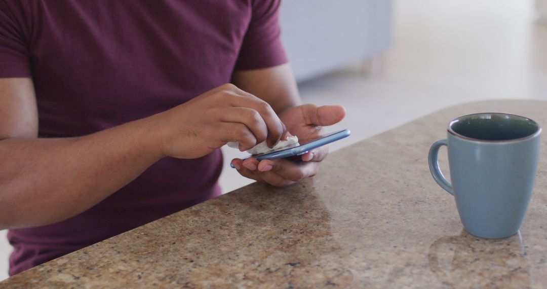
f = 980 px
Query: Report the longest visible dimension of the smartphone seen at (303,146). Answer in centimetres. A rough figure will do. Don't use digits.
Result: Fourteen centimetres.
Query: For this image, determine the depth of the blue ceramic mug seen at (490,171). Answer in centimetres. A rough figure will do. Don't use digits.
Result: Ninety-six centimetres.
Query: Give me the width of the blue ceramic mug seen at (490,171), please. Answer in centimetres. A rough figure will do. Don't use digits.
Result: Ten centimetres.
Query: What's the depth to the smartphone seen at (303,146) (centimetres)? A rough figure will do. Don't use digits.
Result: One hundred seven centimetres.
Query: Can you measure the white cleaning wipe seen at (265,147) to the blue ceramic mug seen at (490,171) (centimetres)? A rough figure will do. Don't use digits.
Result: Twenty-eight centimetres.
